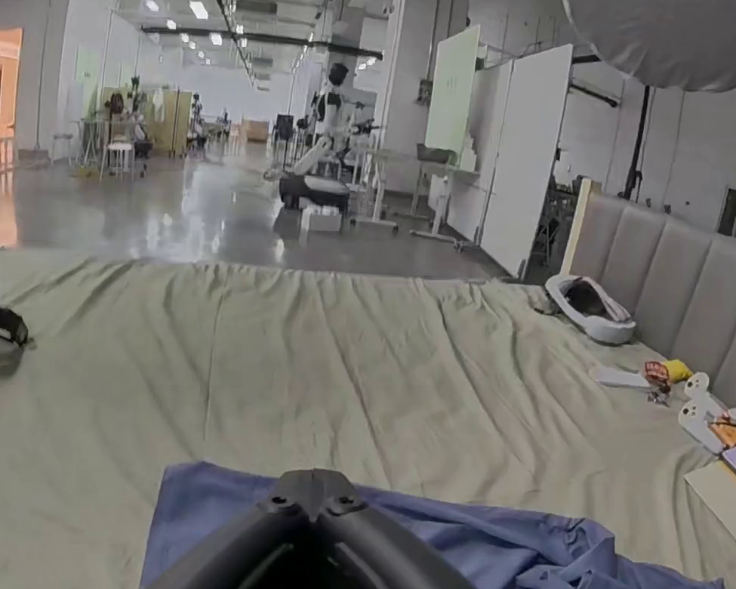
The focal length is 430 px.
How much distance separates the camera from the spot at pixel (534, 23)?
Estimated at 611.1 centimetres.
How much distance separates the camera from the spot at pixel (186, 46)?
Estimated at 598.3 centimetres.
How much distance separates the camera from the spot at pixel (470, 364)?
Estimated at 77.8 centimetres.
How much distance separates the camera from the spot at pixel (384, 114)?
Estimated at 570.6 centimetres.
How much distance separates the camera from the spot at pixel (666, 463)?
Estimated at 56.4 centimetres.
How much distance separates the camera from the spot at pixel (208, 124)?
Estimated at 634.3 centimetres.
